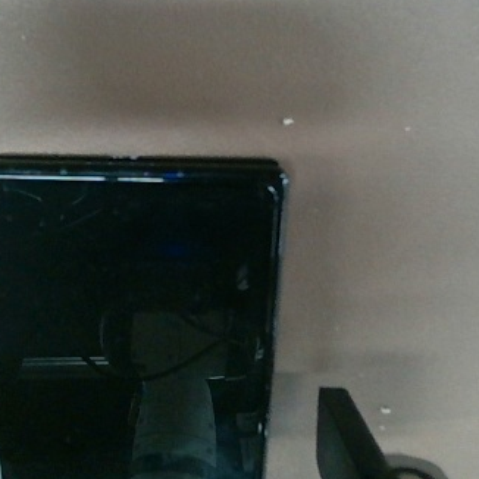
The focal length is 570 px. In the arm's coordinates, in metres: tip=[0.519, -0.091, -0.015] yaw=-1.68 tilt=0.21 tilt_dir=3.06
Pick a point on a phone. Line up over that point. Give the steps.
Phone: at (124, 323)
Spot straight below the gripper: (155, 400)
Offset right in the picture ≈ -0.005 m
Offset up in the picture ≈ 0.039 m
Picture right, in the arm's axes = (cos(yaw), sin(yaw)) = (cos(-1.68), sin(-1.68)) = (-0.109, -0.994)
Picture up, in the arm's axes = (-sin(yaw), cos(yaw)) = (0.994, -0.109)
Move = offset right · picture right + offset up · picture up = -0.005 · (-0.109, -0.994) + 0.039 · (0.994, -0.109) = (0.039, 0.001) m
Target = tip + move = (0.519, -0.091) + (0.039, 0.001) = (0.558, -0.090) m
Length of the move = √(0.039² + 0.001²) = 0.039 m
Lined up to begin with (within 0.02 m)? 0.039 ≥ 0.02, so no
